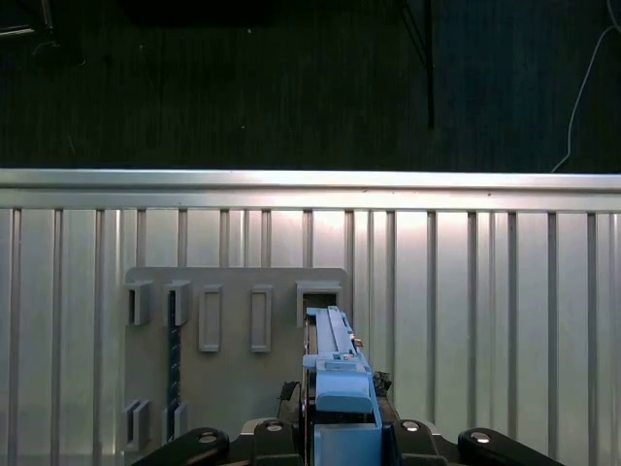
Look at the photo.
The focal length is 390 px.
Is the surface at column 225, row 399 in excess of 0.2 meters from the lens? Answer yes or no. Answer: yes
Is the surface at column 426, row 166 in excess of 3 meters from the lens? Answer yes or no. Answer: no
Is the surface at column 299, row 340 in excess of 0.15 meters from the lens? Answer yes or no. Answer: yes
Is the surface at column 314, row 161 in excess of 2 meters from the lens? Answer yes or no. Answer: no
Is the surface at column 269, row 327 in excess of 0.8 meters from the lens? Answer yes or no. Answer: no
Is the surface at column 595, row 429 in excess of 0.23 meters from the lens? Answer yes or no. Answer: yes
